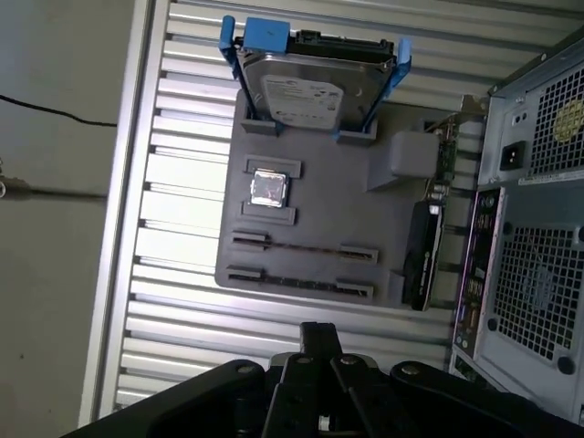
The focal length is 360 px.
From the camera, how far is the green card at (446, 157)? approx. 0.302 meters
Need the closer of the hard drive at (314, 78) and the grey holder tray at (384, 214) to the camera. the hard drive
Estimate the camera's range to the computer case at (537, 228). approx. 0.264 meters
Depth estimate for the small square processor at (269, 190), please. approx. 0.357 meters
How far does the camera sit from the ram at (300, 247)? approx. 0.367 meters
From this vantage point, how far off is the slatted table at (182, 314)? approx. 0.380 meters
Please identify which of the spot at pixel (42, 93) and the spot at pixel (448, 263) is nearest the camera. the spot at pixel (448, 263)
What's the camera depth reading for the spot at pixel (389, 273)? approx. 0.367 meters
